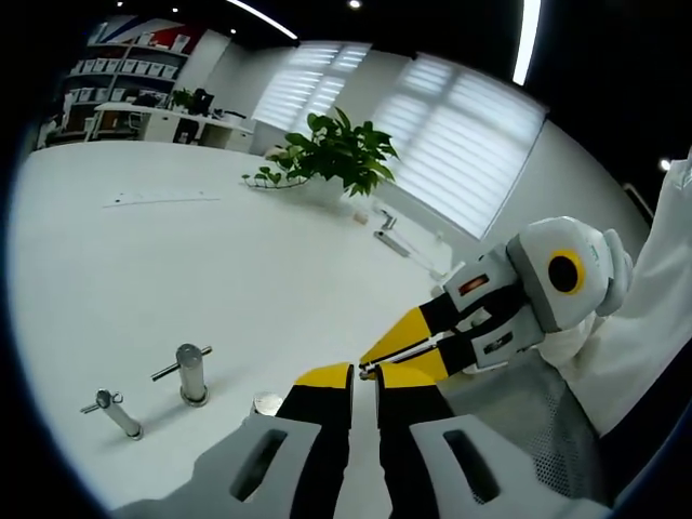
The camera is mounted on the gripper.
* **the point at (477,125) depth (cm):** 185
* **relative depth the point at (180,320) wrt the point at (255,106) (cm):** -282
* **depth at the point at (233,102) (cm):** 321
